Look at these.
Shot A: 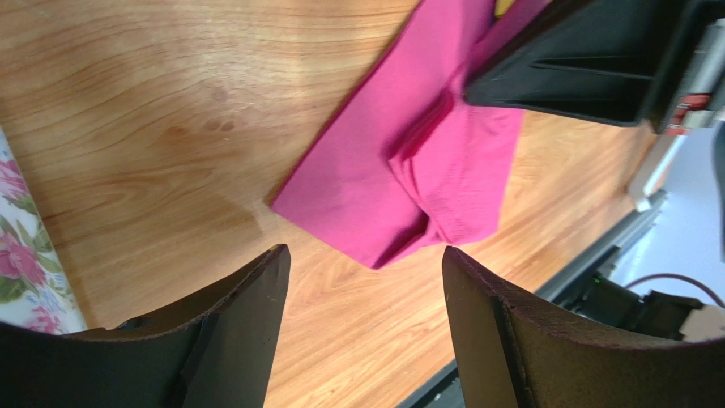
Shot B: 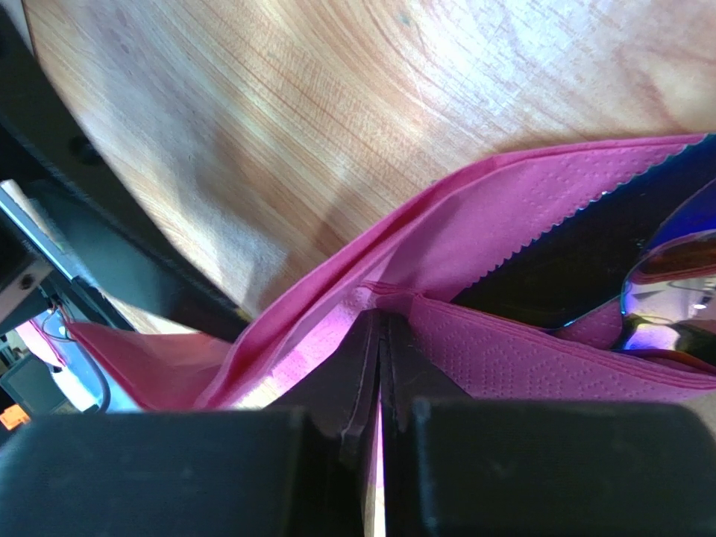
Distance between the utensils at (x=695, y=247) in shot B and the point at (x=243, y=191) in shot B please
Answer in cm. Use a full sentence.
In the real scene, the utensils at (x=695, y=247) in shot B and the point at (x=243, y=191) in shot B are separated by 13.5 cm, point to point.
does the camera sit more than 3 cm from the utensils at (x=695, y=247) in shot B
yes
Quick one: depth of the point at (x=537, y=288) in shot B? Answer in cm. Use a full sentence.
By my estimate, the point at (x=537, y=288) in shot B is 10.4 cm from the camera.
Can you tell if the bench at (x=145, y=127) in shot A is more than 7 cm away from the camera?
yes
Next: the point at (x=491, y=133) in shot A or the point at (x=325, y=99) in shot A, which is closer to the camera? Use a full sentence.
Of the point at (x=491, y=133) in shot A and the point at (x=325, y=99) in shot A, the lower depth value goes to the point at (x=325, y=99) in shot A.
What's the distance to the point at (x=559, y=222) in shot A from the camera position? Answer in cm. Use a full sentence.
The distance between the camera and the point at (x=559, y=222) in shot A comes out to 38.2 cm.
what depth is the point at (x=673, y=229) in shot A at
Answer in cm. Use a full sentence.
The point at (x=673, y=229) in shot A has a depth from the camera of 68.8 cm.
